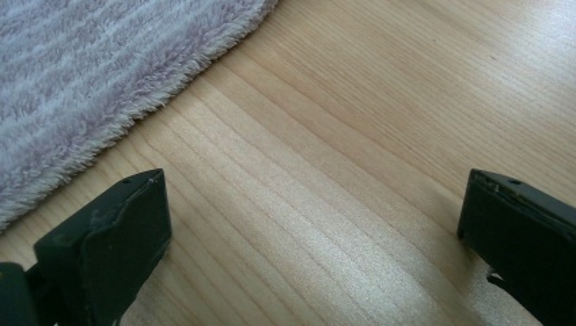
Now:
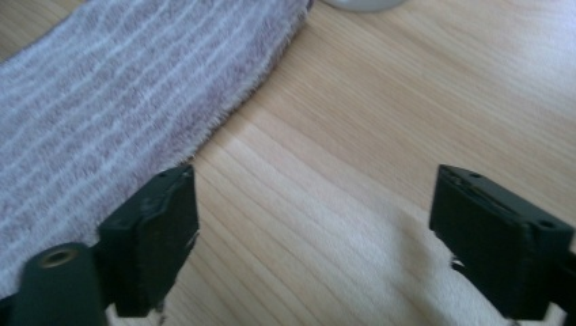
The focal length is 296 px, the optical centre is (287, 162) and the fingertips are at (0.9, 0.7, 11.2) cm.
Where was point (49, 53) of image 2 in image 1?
out of view
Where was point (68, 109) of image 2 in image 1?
[2, 36]
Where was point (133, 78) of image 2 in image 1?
[94, 9]
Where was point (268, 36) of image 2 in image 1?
out of view
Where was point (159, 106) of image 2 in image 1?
[124, 43]
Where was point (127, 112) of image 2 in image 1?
[81, 46]
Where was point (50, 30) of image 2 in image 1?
out of view
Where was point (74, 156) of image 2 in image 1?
[2, 91]
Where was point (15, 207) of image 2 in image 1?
out of view
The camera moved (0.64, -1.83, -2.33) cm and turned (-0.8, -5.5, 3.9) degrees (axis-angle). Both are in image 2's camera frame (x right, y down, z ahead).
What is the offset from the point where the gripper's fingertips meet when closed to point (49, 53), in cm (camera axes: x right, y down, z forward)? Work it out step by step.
Same point in image 1: out of view, so can't triangulate
Depth ~ 17.8 cm
Right of the camera = (x - centre x) * depth / focal length = (49 - 287) * 17.8 / 296 = -14.3 cm
Down from the camera = (y - centre y) * depth / focal length = (53 - 162) * 17.8 / 296 = -6.6 cm
Offset = (right, down, depth) - fingertips = (-14.3, -6.6, 17.8) - (0.9, 0.7, 11.2) = (-15.2, -7.3, 6.6) cm
Between the fingers? no
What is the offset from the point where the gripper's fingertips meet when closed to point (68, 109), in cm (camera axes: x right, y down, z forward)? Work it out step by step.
Same point in image 1: (2, 36)
Lens distortion: small
Corrected for the turn = (2, 36) rotated by (0.8, 5.5, -3.9) degrees = (44, 59)
Parallax in y = 59 - 109 = -50 px
Pixels from centre = 59 - 162 = -103 px
Depth = (focal length * move down - pixels from centre * move ahead) / parallax = (296 * (-1.83) - (-103) * (-2.33)) / (-50) = (-541.68 - 239.99) / (-50) = -781.67 / (-50) = 15.6 cm
Right of the camera ~ -11.7 cm
Down from the camera ~ -2.8 cm
Offset = (right, down, depth) - fingertips = (-11.7, -2.8, 15.6) - (0.9, 0.7, 11.2) = (-12.6, -3.5, 4.4) cm
Between the fingers? no
